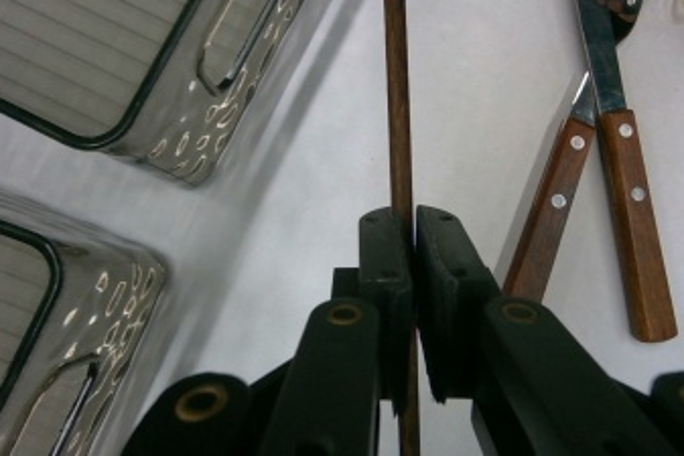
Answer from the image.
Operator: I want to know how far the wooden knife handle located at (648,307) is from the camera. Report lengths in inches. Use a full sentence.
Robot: The distance between the lens and the wooden knife handle located at (648,307) is 7.1 inches.
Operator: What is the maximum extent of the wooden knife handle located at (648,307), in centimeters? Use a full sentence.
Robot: At full length, the wooden knife handle located at (648,307) measures close to 9.7 centimeters.
